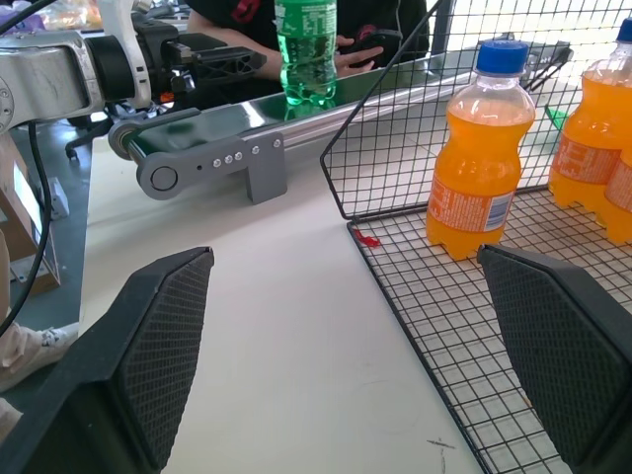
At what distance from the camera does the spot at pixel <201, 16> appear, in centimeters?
about 70.8 centimeters
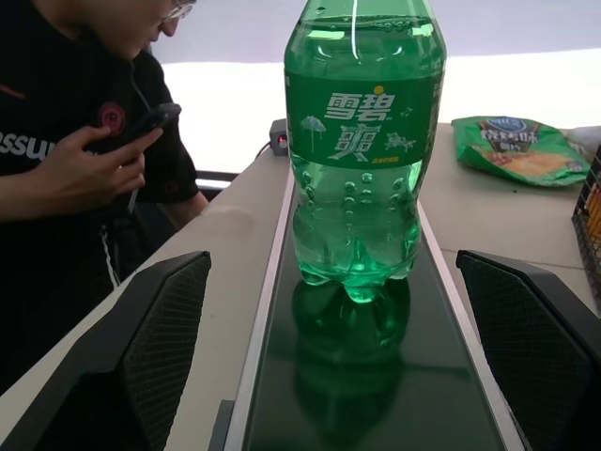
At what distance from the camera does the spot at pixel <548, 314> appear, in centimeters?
about 6.5 centimeters
